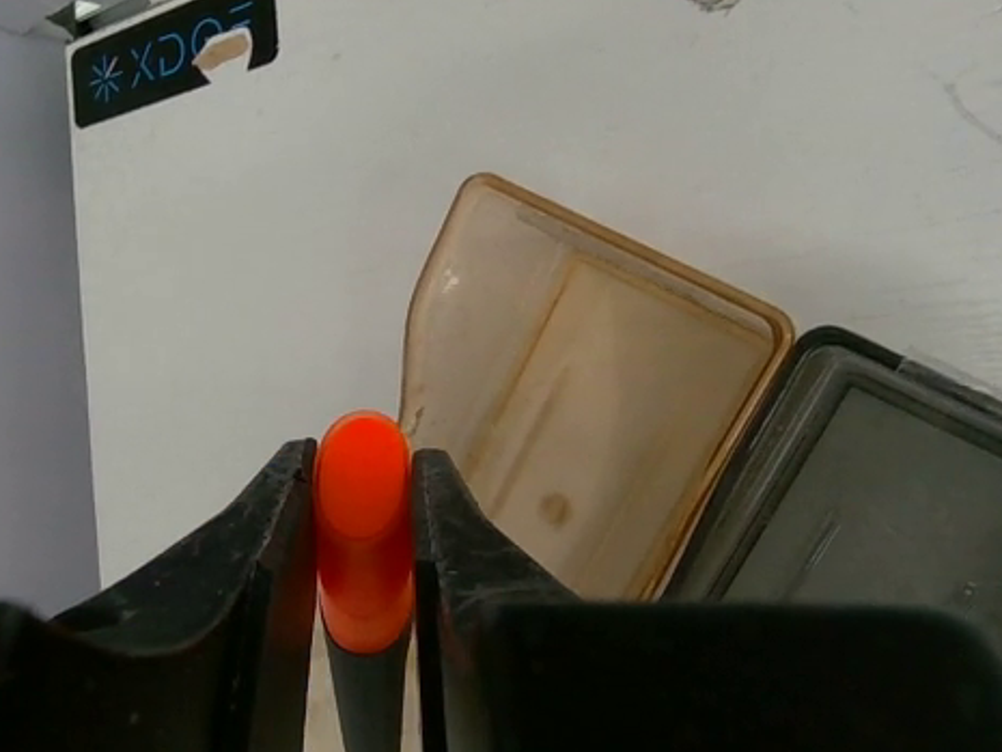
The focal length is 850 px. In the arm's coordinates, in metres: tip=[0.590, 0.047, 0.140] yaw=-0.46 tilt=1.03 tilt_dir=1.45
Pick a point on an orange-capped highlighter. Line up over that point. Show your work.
Orange-capped highlighter: at (365, 455)
Spot straight below the gripper: (574, 448)
Offset right in the picture ≈ 0.008 m, after correcting for the viewing angle (in raw pixels, the point is left of the landing spot)
Offset up in the picture ≈ 0.003 m
Picture right, in the arm's axes = (cos(yaw), sin(yaw)) = (cos(-0.46), sin(-0.46)) = (0.896, -0.444)
Picture up, in the arm's axes = (-sin(yaw), cos(yaw)) = (0.444, 0.896)
Move = offset right × picture right + offset up × picture up = 0.008 × (0.896, -0.444) + 0.003 × (0.444, 0.896) = (0.009, -0.001) m
New position = tip + move = (0.590, 0.047) + (0.009, -0.001) = (0.599, 0.046) m
Length of the move = √(0.009² + (-0.001)²) = 0.009 m
Lined up before the move (within 0.02 m)? 0.009 < 0.02, so yes
